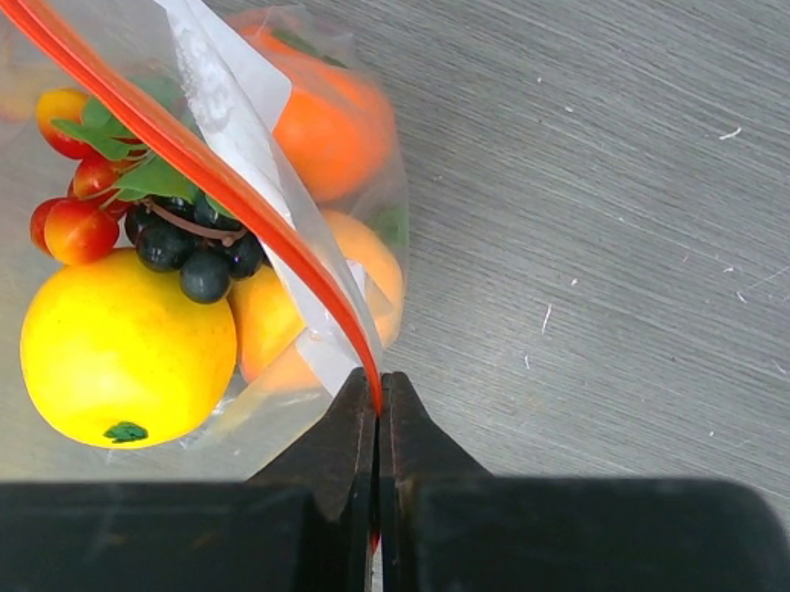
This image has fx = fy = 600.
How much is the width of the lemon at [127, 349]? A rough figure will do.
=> 7 centimeters
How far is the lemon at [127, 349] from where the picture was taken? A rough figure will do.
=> 21 centimeters
